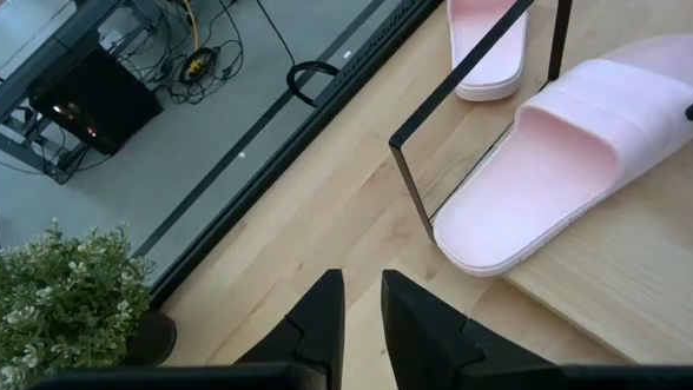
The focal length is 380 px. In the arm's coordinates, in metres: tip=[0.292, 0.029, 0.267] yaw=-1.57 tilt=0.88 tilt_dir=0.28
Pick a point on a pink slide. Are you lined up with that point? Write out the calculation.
Pink slide: at (583, 140)
Where the gripper would land if lowered vertically: (438, 374)
Offset right in the picture ≈ 0.140 m
Offset up in the picture ≈ 0.158 m
Picture right, in the arm's axes = (cos(yaw), sin(yaw)) = (cos(-1.57), sin(-1.57)) = (0.001, -1.000)
Picture up, in the arm's axes = (-sin(yaw), cos(yaw)) = (1.000, 0.001)
Move = offset right × picture right + offset up × picture up = 0.140 × (0.001, -1.000) + 0.158 × (1.000, 0.001) = (0.158, -0.140) m
Target = tip + move = (0.292, 0.029) + (0.158, -0.140) = (0.450, -0.111) m
Length of the move = √(0.158² + (-0.140)²) = 0.211 m
Lined up (within 0.02 m)? 0.211 ≥ 0.02, so no
